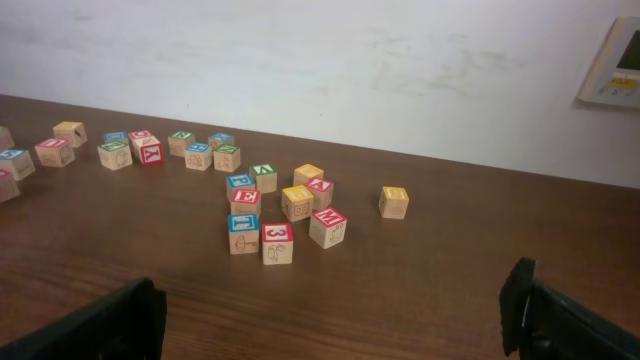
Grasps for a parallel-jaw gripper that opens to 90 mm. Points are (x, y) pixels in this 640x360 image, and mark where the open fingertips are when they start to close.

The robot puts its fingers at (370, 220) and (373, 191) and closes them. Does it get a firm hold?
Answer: No

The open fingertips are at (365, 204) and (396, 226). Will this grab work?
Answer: No

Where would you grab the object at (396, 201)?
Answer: [[372, 207], [410, 210]]

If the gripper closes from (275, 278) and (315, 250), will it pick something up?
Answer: No

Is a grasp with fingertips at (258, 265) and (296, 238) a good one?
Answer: Yes

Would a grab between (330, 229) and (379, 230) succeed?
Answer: No

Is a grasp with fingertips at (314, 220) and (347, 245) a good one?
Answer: Yes

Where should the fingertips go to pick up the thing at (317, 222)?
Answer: [[301, 235], [352, 233]]

